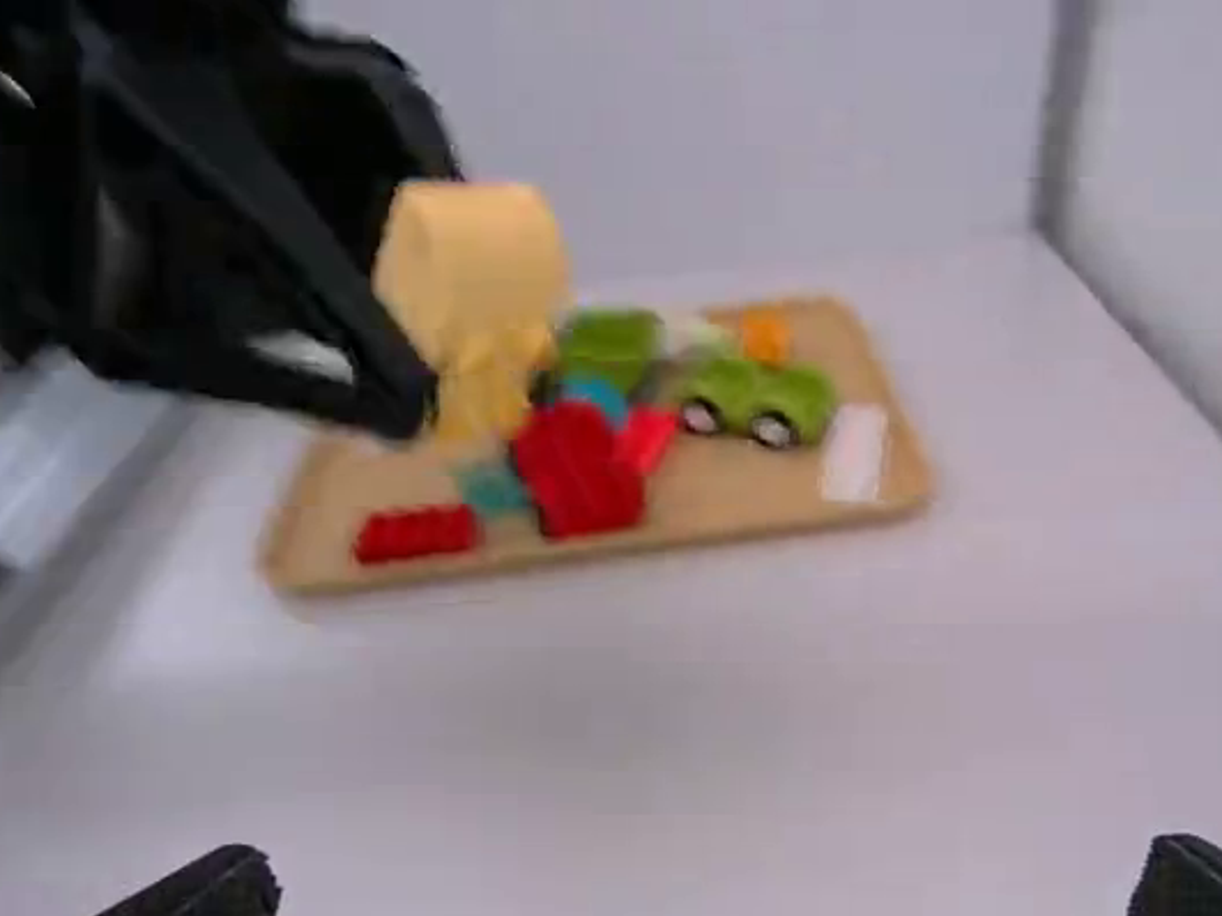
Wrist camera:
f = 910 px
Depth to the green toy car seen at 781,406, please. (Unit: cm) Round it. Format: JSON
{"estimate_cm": 54}
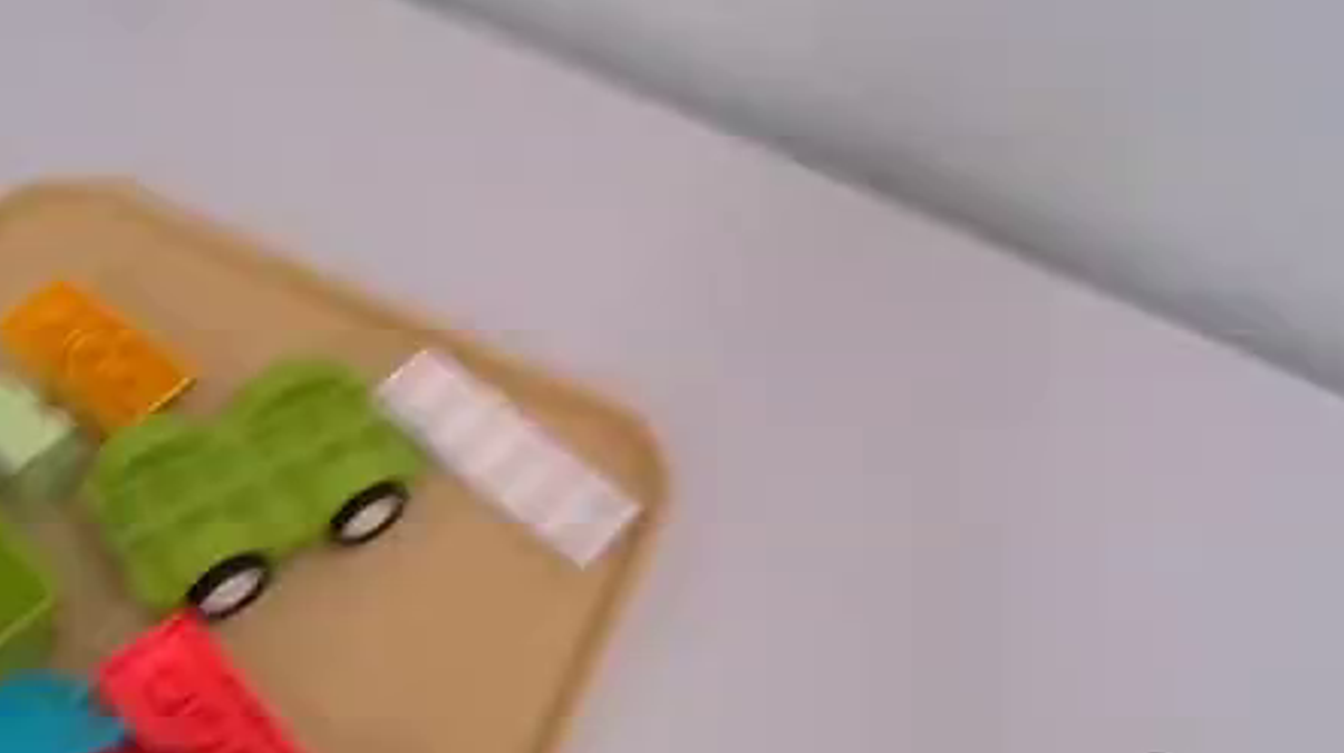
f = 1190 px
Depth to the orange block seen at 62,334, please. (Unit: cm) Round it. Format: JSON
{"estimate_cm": 38}
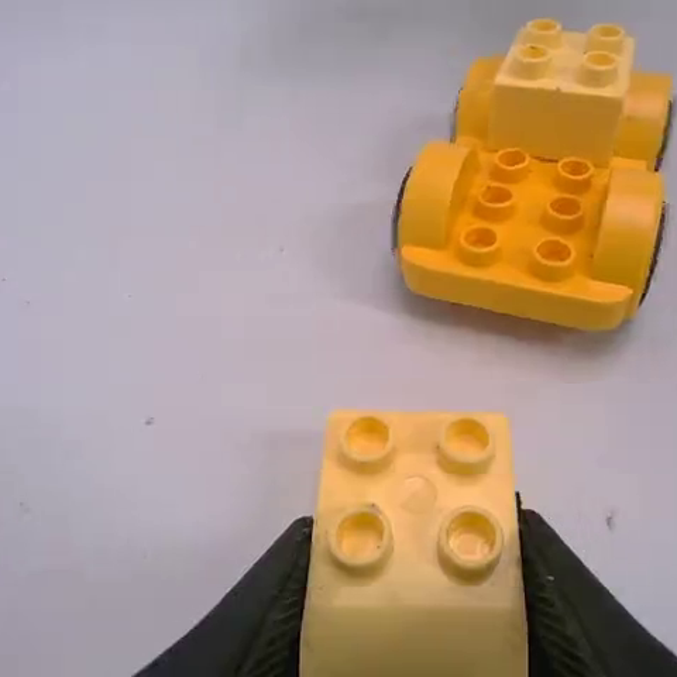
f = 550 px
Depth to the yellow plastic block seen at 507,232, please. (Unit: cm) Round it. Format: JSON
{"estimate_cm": 13}
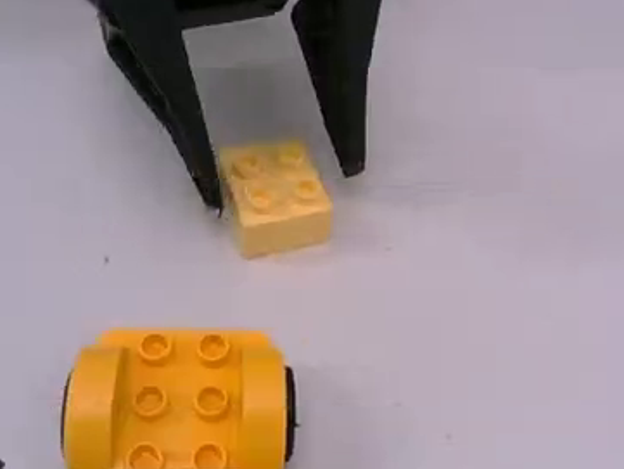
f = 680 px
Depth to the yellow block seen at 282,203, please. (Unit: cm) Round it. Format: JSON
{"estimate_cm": 23}
